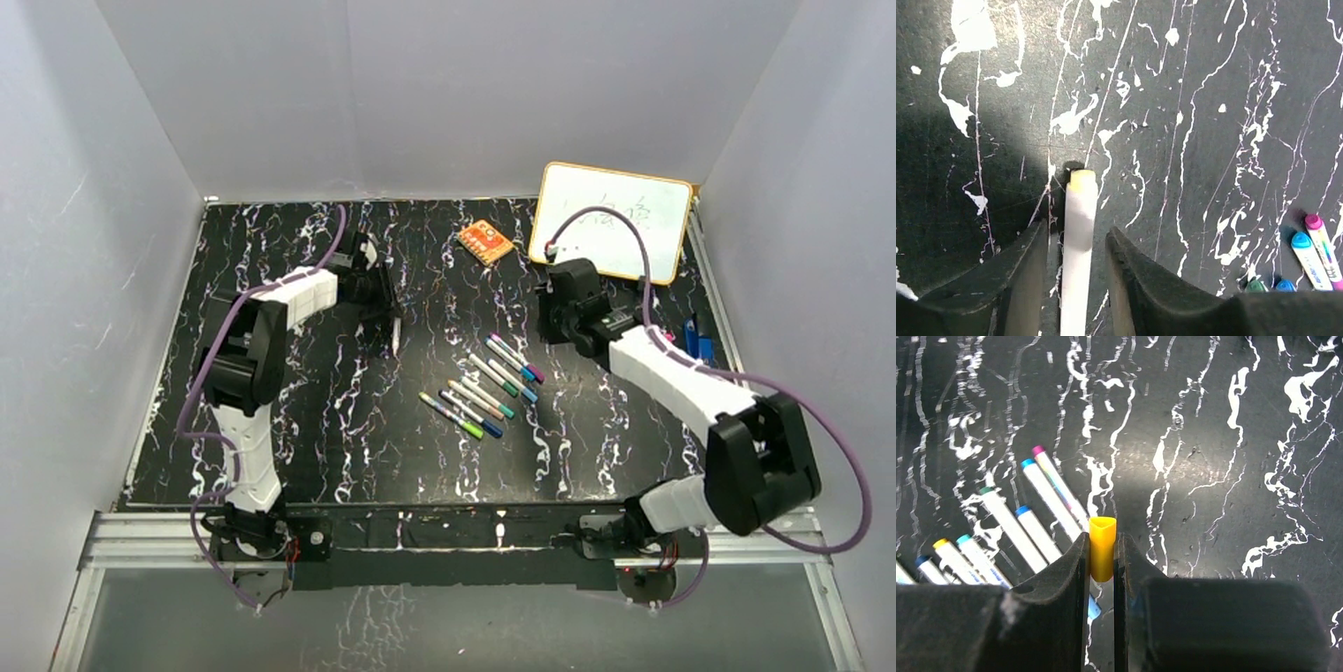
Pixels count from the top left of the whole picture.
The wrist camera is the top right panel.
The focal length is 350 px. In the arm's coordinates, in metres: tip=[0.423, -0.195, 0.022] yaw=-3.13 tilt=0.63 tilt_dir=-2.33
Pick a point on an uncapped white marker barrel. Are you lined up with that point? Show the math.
Uncapped white marker barrel: at (1077, 273)
Spot straight below the gripper: (1074, 230)
Gap right in the image: about 0.001 m
Gap up in the image: about -0.023 m
Image right, in the arm's axes = (cos(yaw), sin(yaw)) = (cos(-3.13), sin(-3.13)) = (-1.000, -0.012)
Image up, in the arm's axes = (-sin(yaw), cos(yaw)) = (0.012, -1.000)
Move = gap right * image right + gap up * image up = 0.001 * (-1.000, -0.012) + (-0.023) * (0.012, -1.000) = (-0.001, 0.023) m
Goal = tip + move = (0.423, -0.195) + (-0.001, 0.023) = (0.422, -0.172) m
Distance to move = sqrt((-0.001)^2 + 0.023^2) = 0.023 m
Lined up (within 0.02 m)? 0.023 >= 0.02, so no
